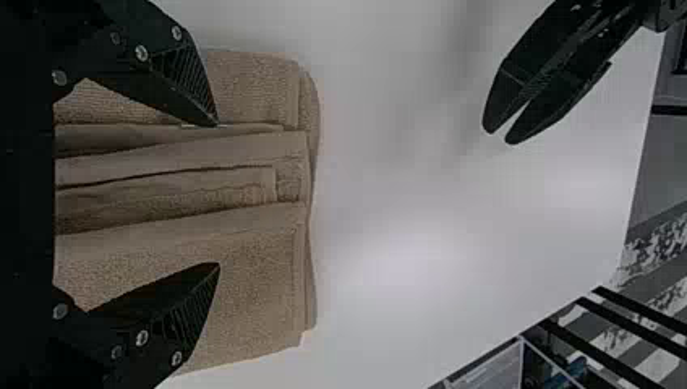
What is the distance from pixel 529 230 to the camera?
454mm

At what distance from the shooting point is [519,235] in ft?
1.467

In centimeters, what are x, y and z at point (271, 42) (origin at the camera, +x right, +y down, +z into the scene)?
(-5.6, -10.8, 25.2)

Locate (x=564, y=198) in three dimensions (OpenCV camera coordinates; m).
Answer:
(0.292, 0.007, 0.472)

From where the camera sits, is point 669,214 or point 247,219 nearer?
point 247,219

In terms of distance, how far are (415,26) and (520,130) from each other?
127 millimetres

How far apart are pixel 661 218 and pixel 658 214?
0.233 ft

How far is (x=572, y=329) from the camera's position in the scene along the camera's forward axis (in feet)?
7.831

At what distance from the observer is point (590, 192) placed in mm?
497

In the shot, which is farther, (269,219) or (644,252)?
(644,252)

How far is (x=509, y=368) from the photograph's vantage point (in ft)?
6.441

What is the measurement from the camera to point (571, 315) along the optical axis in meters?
2.307

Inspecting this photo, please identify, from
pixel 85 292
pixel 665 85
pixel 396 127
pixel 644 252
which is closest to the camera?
pixel 85 292

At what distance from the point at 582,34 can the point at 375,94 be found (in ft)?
0.515

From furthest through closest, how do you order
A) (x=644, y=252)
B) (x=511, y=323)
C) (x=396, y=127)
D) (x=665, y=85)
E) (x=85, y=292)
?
1. (x=644, y=252)
2. (x=665, y=85)
3. (x=511, y=323)
4. (x=396, y=127)
5. (x=85, y=292)

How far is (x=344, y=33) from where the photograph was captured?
0.276m

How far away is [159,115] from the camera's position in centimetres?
22.1

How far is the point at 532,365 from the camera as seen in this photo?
2.210 metres

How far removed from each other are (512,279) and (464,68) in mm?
287

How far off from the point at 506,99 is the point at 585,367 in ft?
8.799

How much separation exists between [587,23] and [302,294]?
0.962 ft

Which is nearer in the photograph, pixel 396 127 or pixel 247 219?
pixel 247 219

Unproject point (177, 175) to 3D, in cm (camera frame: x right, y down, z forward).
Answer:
(-11.0, -1.1, 22.6)
